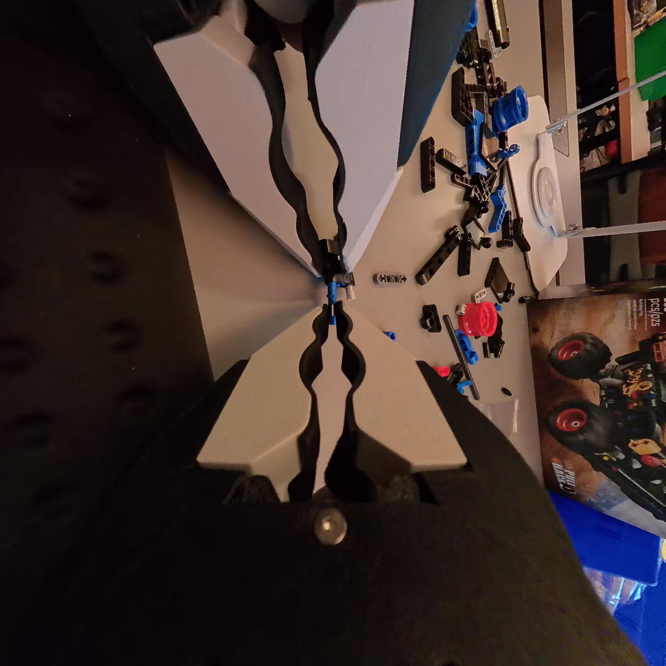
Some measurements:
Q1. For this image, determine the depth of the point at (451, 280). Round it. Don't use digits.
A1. twenty-four centimetres

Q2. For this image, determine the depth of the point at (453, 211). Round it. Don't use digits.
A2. twenty-five centimetres

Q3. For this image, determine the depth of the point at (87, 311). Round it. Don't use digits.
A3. eight centimetres

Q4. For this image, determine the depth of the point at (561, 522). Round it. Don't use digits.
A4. five centimetres

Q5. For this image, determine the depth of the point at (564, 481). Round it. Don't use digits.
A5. thirty-six centimetres

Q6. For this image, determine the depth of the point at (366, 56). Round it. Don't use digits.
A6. seven centimetres

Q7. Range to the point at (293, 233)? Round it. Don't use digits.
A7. twelve centimetres

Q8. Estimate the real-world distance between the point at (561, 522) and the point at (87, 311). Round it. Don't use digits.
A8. thirteen centimetres

